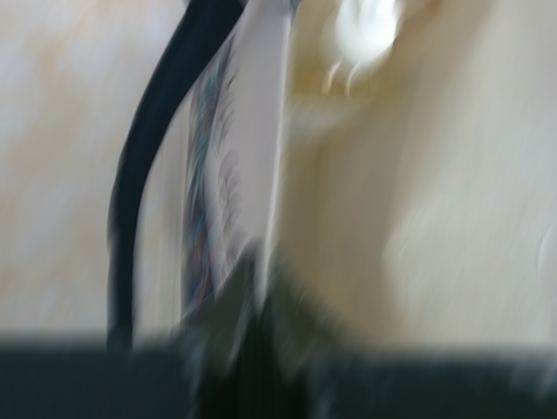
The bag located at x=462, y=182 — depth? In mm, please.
208 mm
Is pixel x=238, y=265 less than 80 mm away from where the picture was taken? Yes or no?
no
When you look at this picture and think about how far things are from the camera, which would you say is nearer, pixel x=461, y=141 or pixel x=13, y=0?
pixel x=461, y=141
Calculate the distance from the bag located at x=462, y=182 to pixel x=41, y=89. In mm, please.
292 mm
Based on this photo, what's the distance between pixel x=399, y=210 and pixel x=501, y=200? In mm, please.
50 mm
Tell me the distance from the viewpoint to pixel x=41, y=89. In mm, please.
319 mm
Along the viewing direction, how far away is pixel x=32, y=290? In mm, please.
303 mm
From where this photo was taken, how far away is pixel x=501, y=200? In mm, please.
197 mm
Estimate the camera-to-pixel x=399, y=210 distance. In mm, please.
233 mm
